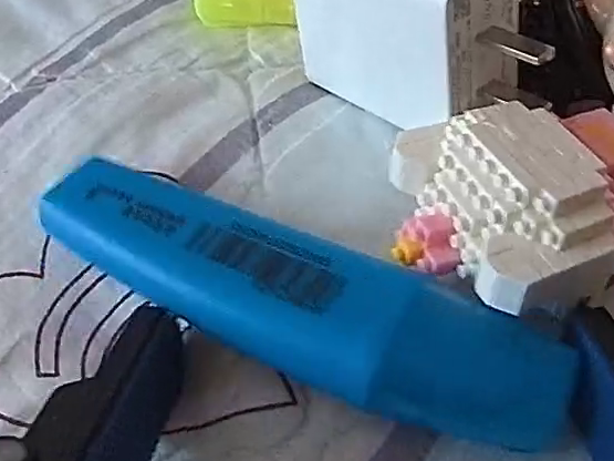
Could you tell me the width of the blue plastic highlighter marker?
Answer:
2.2 centimetres.
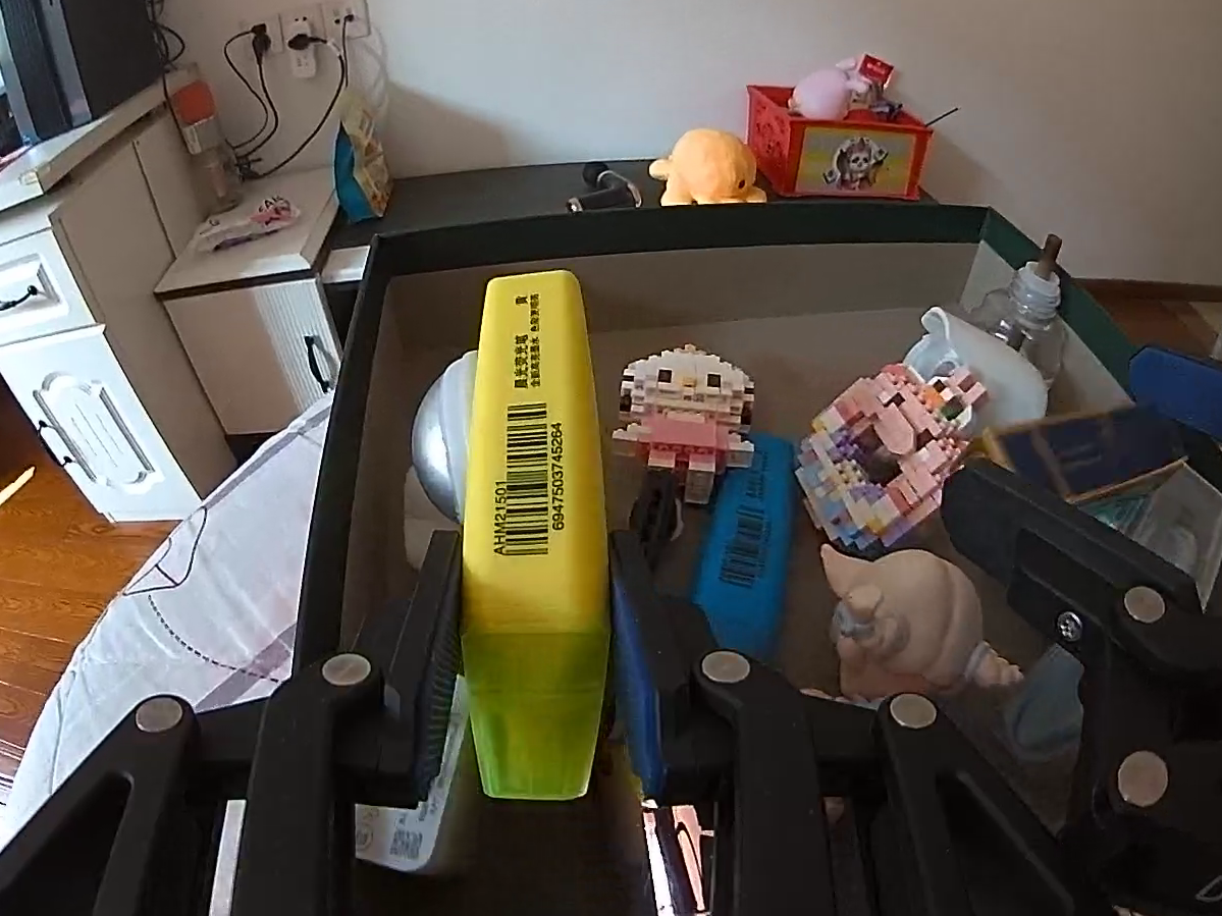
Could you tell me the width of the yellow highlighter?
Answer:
2.5 centimetres.
